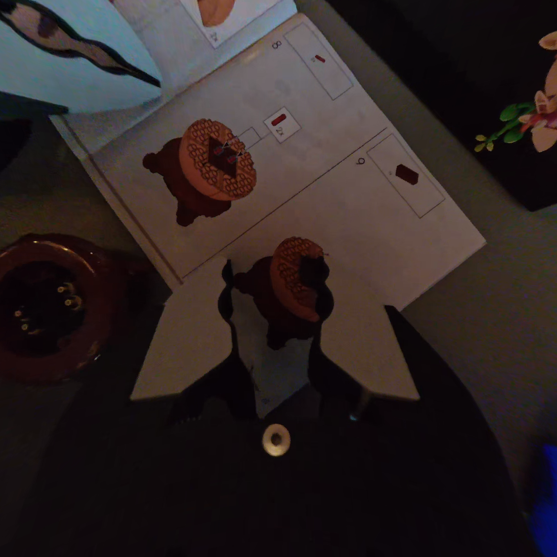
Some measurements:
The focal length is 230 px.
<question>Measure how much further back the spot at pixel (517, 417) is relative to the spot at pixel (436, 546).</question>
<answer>10.1 centimeters</answer>
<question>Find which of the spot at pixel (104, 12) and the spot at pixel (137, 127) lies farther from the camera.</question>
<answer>the spot at pixel (137, 127)</answer>
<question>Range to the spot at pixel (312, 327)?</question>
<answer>14.2 centimeters</answer>
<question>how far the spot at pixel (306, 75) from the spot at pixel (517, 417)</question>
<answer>25.0 centimeters</answer>
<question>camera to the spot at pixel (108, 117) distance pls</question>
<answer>15.1 centimeters</answer>
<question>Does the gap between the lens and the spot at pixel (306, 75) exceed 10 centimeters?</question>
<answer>yes</answer>
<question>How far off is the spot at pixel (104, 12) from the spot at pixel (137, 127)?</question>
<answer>4.9 centimeters</answer>
